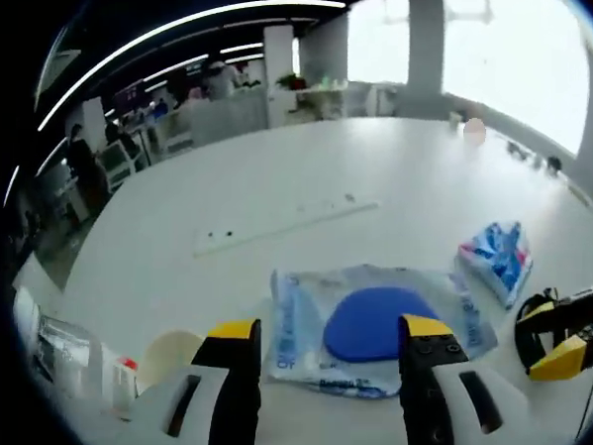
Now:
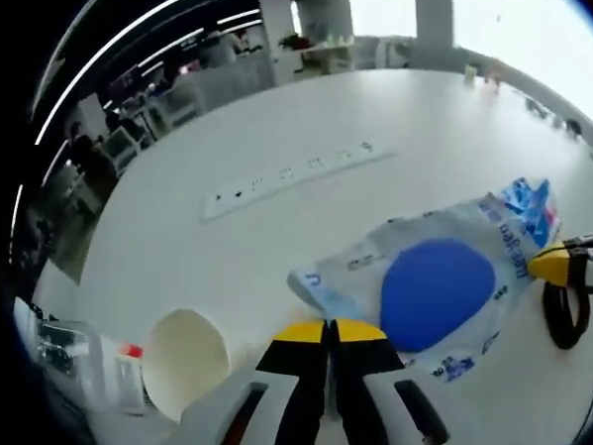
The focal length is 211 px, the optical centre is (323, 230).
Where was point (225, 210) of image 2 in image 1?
[216, 247]
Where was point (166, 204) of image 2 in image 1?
[158, 232]
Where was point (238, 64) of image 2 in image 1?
[235, 99]
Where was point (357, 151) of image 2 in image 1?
[341, 202]
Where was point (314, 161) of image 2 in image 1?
[301, 209]
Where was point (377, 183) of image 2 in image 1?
[358, 234]
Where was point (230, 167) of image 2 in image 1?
[221, 206]
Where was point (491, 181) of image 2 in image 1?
[465, 230]
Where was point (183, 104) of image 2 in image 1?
[181, 130]
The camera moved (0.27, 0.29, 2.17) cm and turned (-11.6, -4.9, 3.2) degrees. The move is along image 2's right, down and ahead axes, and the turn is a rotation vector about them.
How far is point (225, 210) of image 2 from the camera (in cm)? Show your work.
Match in image 1: (216, 247)
Lens distortion: too large to triangulate
Depth by eye ≈ 25.5 cm
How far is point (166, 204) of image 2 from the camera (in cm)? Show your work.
Match in image 1: (158, 232)
Lens distortion: too large to triangulate
Depth by eye ≈ 29.3 cm
